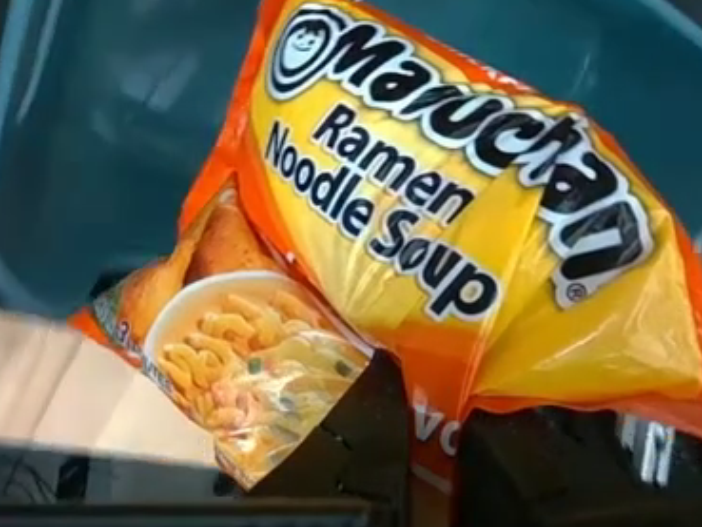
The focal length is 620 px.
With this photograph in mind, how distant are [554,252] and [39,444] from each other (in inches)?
13.41

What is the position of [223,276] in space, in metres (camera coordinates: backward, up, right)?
(-0.114, -0.002, -0.023)

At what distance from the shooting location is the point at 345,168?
0.320 feet

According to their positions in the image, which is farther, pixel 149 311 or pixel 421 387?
pixel 149 311

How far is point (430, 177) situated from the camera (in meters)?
0.090

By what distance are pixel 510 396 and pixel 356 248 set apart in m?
0.031

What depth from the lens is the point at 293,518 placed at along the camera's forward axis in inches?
1.38

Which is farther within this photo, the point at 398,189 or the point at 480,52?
the point at 480,52

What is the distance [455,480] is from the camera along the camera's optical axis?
8.0 cm

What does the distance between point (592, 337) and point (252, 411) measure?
58 mm

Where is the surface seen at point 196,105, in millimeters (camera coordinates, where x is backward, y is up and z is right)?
(-218, 56, -54)

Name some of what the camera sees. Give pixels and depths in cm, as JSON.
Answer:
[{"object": "blue bin", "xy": [109, 90], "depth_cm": 20.8}, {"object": "orange noodle packet", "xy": [461, 231], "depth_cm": 8.6}]

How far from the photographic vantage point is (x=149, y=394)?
327 millimetres

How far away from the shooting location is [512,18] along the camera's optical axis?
223mm

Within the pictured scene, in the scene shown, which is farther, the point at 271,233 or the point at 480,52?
the point at 480,52

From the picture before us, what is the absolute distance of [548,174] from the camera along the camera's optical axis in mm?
84

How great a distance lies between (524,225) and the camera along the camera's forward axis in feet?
0.271
